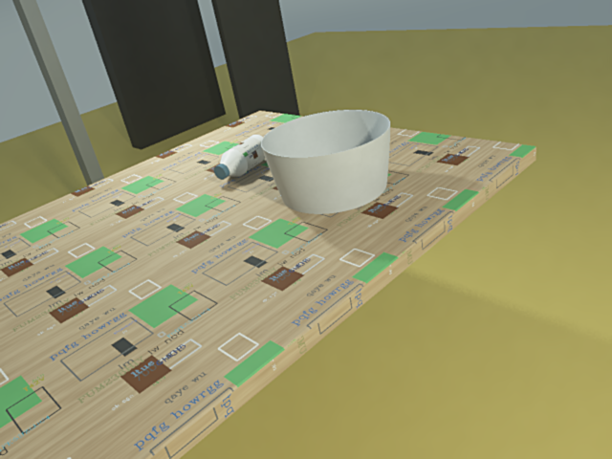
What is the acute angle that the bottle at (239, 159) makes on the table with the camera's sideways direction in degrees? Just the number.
58

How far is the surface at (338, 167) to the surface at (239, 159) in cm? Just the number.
30.0

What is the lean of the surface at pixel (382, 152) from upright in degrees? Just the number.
8

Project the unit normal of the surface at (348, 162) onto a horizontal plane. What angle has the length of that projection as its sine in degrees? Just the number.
83

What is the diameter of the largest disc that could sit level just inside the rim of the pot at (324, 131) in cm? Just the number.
22.1

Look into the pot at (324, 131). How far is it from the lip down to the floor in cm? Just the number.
10.7

